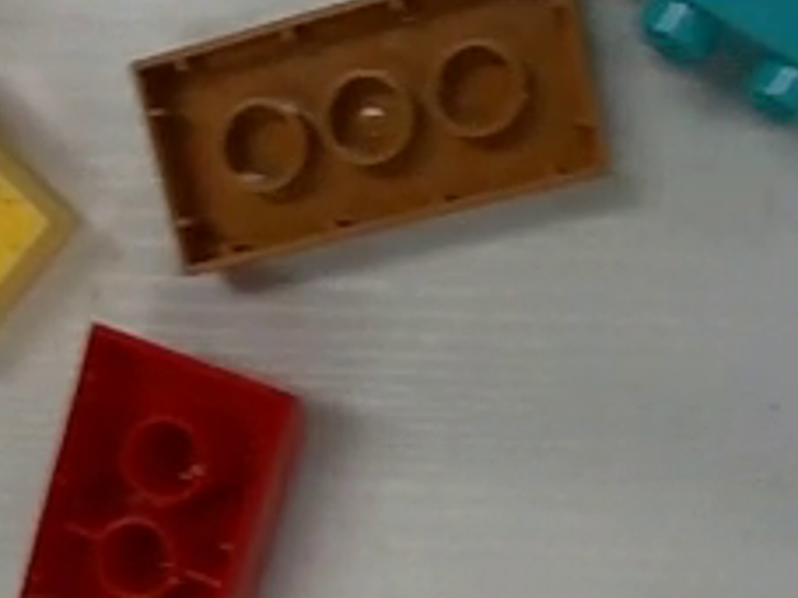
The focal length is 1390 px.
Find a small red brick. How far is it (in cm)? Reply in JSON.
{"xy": [152, 547], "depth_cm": 20.6}
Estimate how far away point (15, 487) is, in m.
0.229
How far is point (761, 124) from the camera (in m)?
0.194
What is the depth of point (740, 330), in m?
0.201
